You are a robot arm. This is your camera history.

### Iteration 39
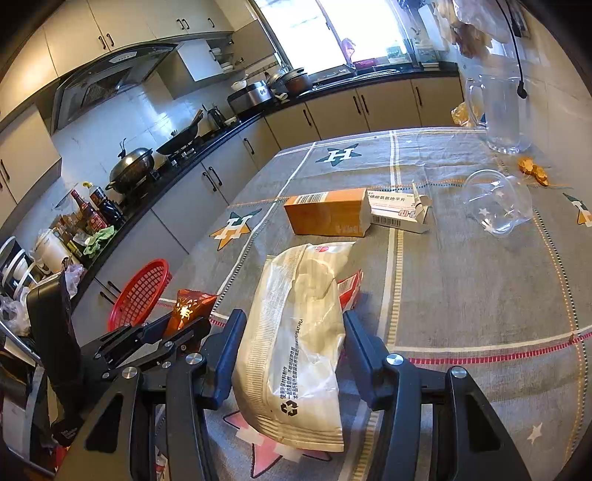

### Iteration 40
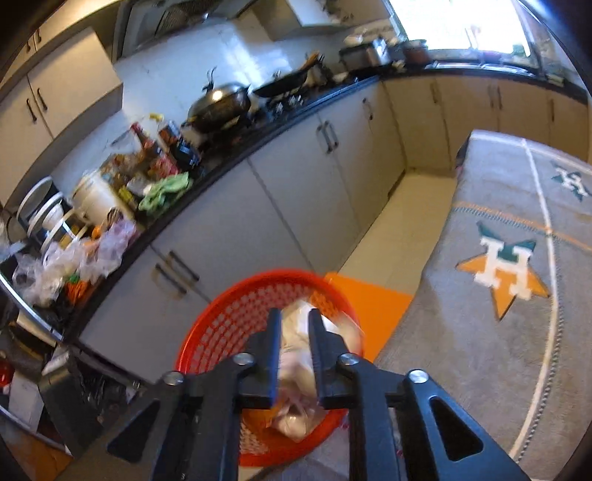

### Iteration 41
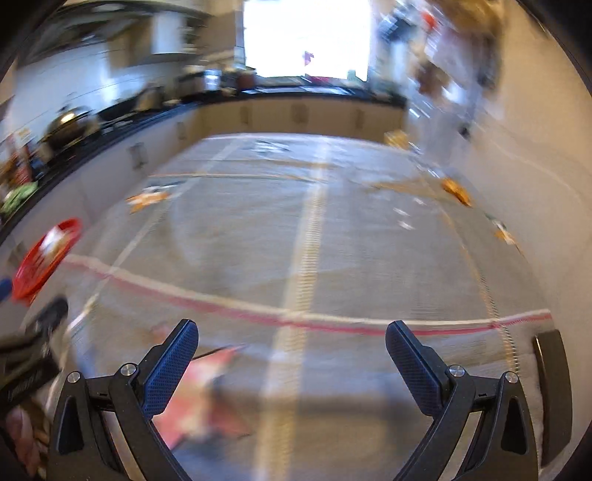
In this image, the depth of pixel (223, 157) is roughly 42.8 cm.
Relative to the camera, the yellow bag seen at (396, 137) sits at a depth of 82.2 cm.
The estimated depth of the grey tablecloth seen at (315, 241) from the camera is 23.7 cm.
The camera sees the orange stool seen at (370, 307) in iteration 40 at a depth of 36.3 cm.
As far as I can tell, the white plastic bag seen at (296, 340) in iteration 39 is 10.0 cm from the camera.
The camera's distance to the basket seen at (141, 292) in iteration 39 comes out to 46.2 cm.
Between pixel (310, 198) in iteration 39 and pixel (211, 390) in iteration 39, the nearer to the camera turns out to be pixel (211, 390) in iteration 39.
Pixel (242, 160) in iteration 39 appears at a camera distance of 134.2 cm.
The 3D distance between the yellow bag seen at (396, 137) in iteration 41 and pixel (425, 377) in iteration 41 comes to 102.7 cm.
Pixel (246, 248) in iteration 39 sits 33.4 cm from the camera.
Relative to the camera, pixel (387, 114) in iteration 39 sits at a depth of 116.1 cm.
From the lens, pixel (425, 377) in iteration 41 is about 6.4 cm away.
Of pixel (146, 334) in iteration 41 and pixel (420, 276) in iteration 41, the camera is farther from pixel (420, 276) in iteration 41.
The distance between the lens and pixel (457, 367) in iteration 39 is 6.2 cm.
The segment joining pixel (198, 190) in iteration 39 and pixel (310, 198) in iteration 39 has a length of 98.4 cm.
